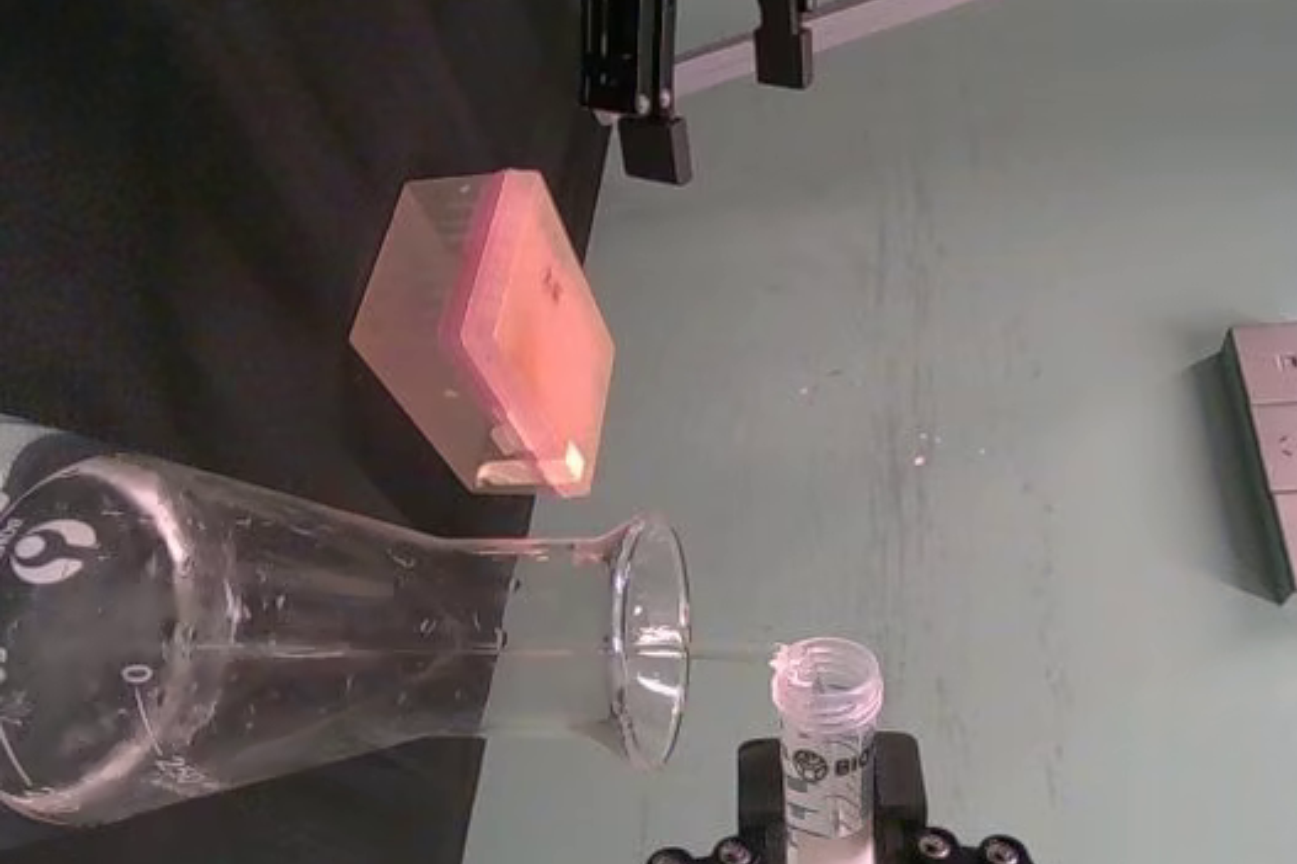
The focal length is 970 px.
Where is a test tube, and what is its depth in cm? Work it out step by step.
Location: (828, 690)
Edge pixels: (786, 801), (872, 801)
Size in pixels = 872 − 786 = 86 px
Actual size ≈ 1.3 cm
Depth = focal length × actual size / size in pixels = 970 × 1.3 / 86 = 14.7 cm
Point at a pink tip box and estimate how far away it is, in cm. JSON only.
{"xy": [483, 333], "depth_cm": 33.5}
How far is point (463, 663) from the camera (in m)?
0.157
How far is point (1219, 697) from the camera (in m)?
0.734
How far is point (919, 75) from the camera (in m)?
1.115
